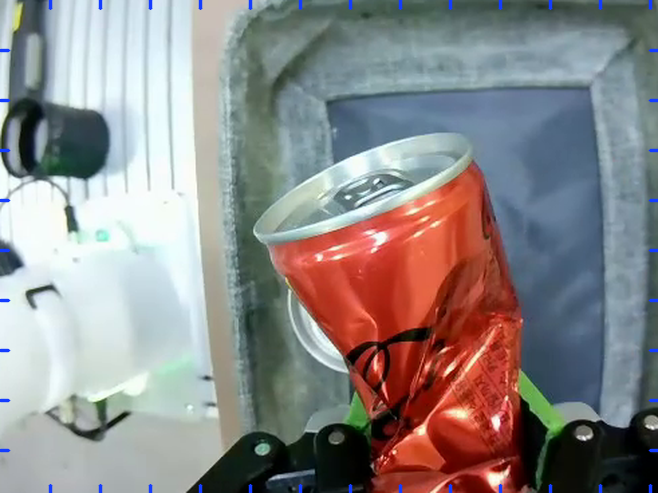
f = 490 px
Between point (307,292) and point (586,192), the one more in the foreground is point (307,292).
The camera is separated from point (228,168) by 22.6 centimetres.
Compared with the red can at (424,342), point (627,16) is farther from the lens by 10.0 centimetres.
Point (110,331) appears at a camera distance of 42.8 centimetres.
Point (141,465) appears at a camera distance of 133.1 centimetres.
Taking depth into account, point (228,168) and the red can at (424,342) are 15.4 centimetres apart.
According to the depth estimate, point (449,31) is 24.6 centimetres from the camera.
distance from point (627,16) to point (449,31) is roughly 9.9 centimetres
